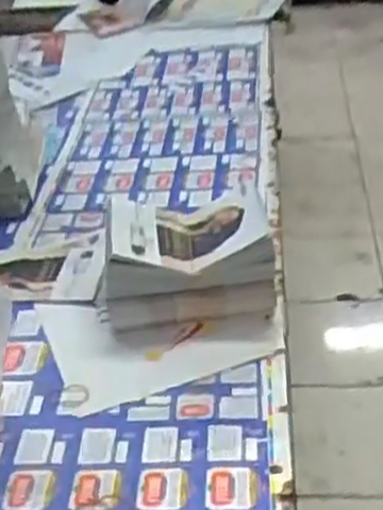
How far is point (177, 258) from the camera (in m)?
0.819
